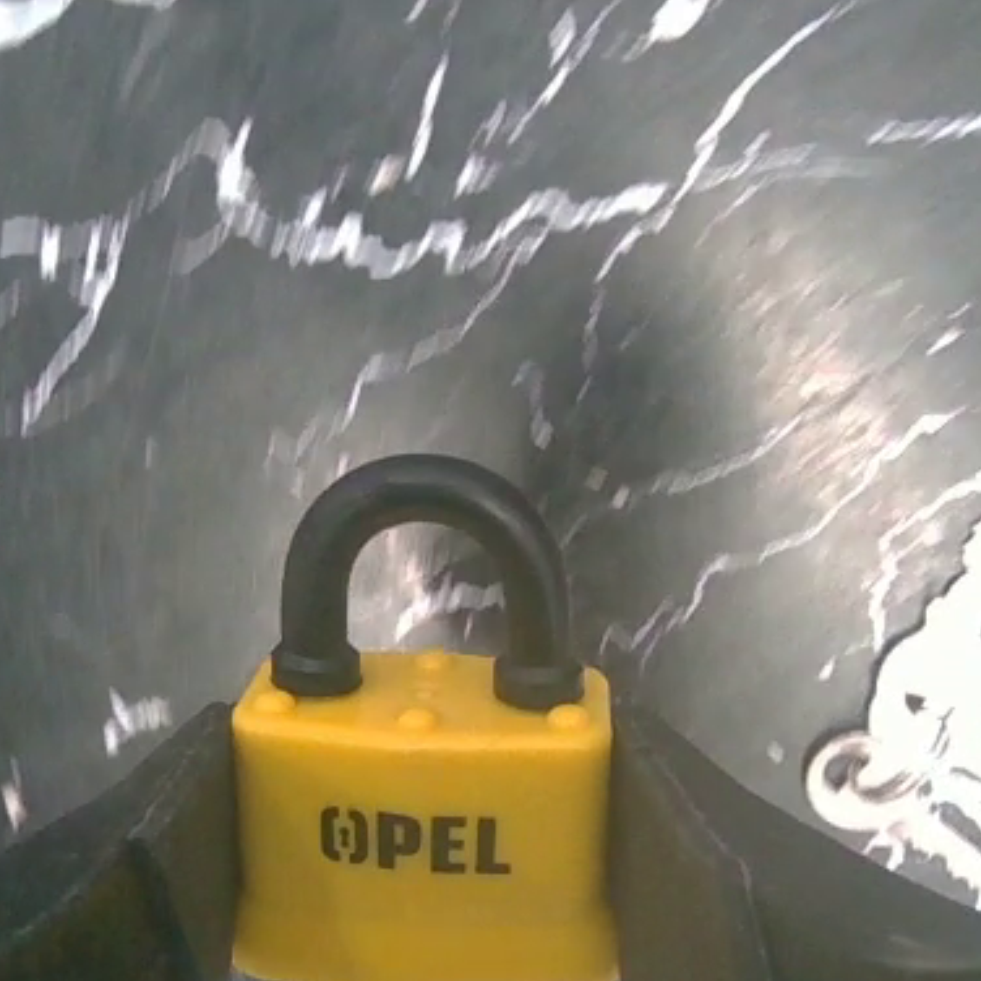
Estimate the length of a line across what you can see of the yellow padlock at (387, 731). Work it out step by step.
Physical size ≈ 4.2 cm
Opposite edges: (236, 733), (609, 729)
Size in the image = √((609 - 236)² + (733 - 729)²) = 373 px
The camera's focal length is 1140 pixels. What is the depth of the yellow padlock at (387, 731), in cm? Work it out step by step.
Distance from the camera = focal length · physical size / size in the image = 1140 · 4.2 / 373 = 12.8 cm
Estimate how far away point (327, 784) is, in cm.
12.6
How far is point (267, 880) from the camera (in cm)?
13.0
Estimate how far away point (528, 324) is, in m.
0.197
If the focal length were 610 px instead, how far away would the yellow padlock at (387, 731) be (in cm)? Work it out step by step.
Distance from the camera = focal length · physical size / size in the image = 610 · 4.2 / 373 = 6.9 cm
